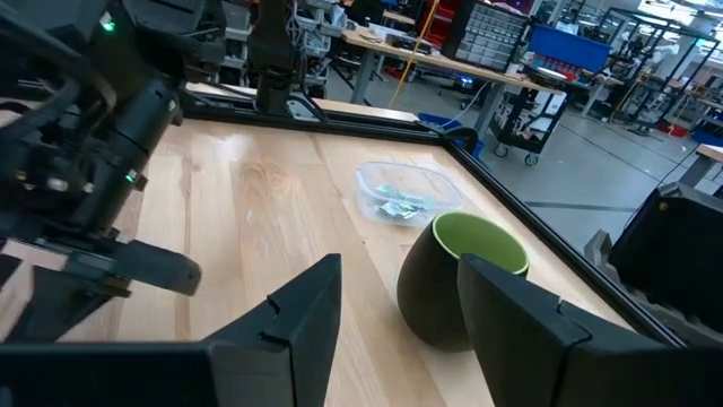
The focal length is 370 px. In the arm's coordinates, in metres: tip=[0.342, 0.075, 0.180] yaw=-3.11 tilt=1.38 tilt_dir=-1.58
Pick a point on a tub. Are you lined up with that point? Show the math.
Tub: pixel (402, 195)
Where the gripper would land if it went straight down: below the picture
Gap right in the picture ~ 0.089 m
Gap up in the picture ~ 0.372 m
Picture right, in the arm's axes = (cos(yaw), sin(yaw)) = (cos(-3.11), sin(-3.11)) = (-1.000, -0.032)
Picture up, in the arm's axes = (-sin(yaw), cos(yaw)) = (0.032, -1.000)
Move = gap right * picture right + gap up * picture up = 0.089 * (-1.000, -0.032) + 0.372 * (0.032, -1.000) = (-0.077, -0.375) m
Target = tip + move = (0.342, 0.075) + (-0.077, -0.375) = (0.265, -0.300) m
Distance to move = sqrt((-0.077)**2 + (-0.375)**2) = 0.383 m
Lined up (within 0.02 m)? 0.383 >= 0.02, so no
